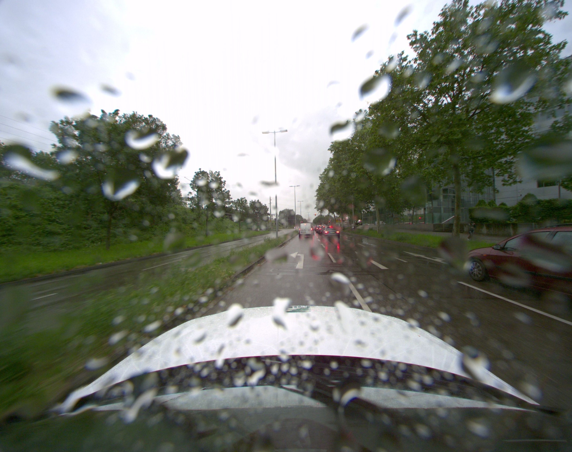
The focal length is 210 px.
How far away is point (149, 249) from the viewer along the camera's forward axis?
601 inches

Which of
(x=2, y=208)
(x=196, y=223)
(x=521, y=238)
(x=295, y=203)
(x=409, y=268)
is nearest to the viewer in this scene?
(x=521, y=238)

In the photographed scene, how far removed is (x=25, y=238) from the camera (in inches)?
568

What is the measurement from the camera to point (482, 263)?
5538 mm

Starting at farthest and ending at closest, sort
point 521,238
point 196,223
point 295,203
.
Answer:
point 295,203, point 196,223, point 521,238

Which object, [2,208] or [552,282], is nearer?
[552,282]

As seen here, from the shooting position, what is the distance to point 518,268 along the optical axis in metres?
4.55

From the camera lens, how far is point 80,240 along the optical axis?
16.8 m

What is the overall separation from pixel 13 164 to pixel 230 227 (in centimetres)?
4433

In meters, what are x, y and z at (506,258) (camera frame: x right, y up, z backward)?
(4.91, -0.76, -4.85)

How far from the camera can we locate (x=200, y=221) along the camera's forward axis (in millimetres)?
40870

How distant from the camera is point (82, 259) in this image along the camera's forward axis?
1083 cm

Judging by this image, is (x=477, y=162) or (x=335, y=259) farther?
(x=477, y=162)

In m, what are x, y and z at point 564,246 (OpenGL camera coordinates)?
(4.94, -0.38, -3.85)

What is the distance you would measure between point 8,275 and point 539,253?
15242mm

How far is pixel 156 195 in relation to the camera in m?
15.4

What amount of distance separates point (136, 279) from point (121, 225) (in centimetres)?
2354

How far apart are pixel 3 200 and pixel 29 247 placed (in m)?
8.18

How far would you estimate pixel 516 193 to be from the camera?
133ft

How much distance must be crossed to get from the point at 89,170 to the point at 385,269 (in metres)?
17.2

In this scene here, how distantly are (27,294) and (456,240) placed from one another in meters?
20.8

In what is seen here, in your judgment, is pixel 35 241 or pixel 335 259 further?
pixel 35 241

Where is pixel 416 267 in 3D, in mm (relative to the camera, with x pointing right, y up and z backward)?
(4359, -1461, -7372)
